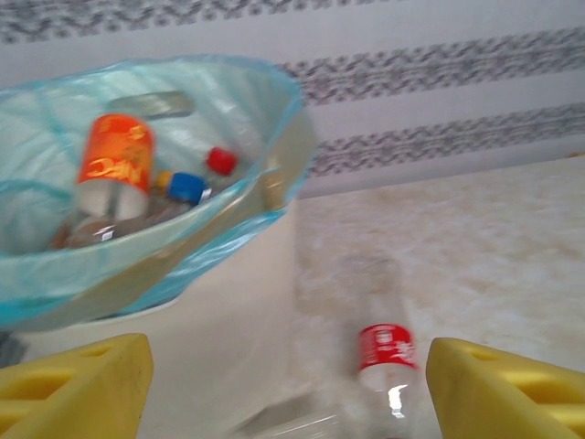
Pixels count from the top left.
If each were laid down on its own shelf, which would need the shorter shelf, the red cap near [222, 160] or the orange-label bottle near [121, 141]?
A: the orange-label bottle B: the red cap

B

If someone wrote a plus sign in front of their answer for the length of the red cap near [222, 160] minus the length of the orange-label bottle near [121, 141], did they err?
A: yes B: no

A

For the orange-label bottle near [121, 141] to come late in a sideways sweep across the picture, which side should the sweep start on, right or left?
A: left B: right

B

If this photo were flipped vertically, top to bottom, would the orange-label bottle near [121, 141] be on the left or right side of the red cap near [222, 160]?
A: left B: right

A

